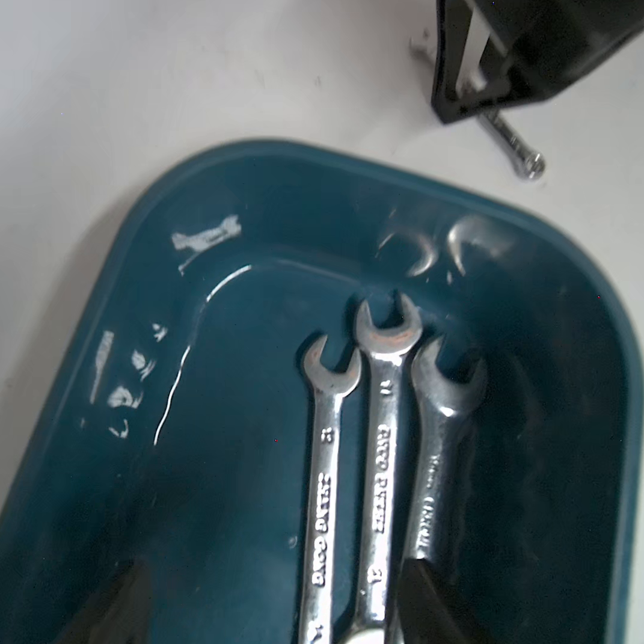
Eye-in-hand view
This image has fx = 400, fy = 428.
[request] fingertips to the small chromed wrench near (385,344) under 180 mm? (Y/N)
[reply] Y
